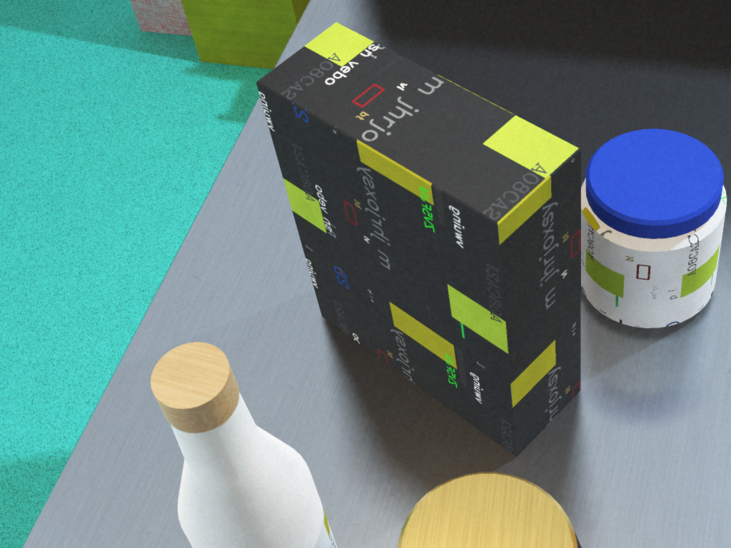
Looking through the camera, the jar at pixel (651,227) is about 62 centimeters away.
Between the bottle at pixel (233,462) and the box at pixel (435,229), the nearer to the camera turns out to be the bottle.
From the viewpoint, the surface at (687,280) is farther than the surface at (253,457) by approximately 19 centimeters.
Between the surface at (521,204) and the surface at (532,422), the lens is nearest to the surface at (521,204).
